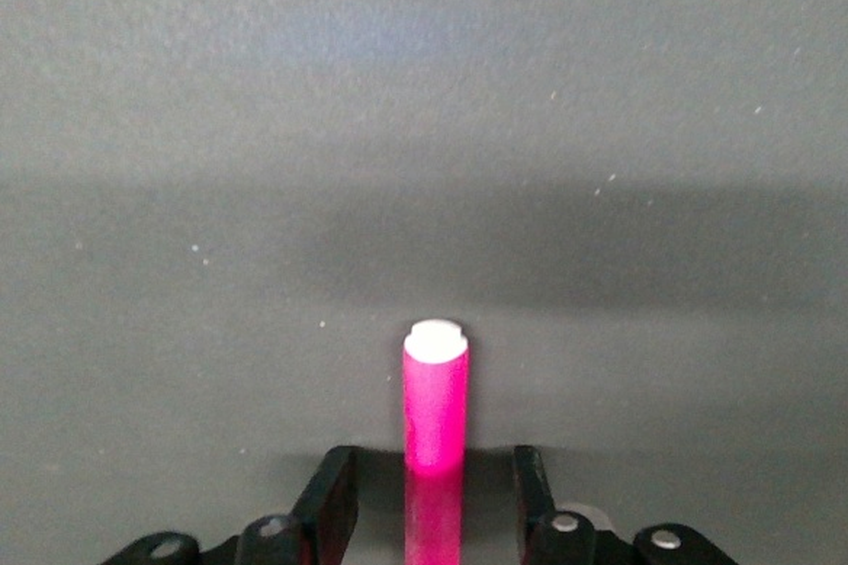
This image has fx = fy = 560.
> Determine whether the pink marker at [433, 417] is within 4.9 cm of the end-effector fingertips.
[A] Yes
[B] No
A
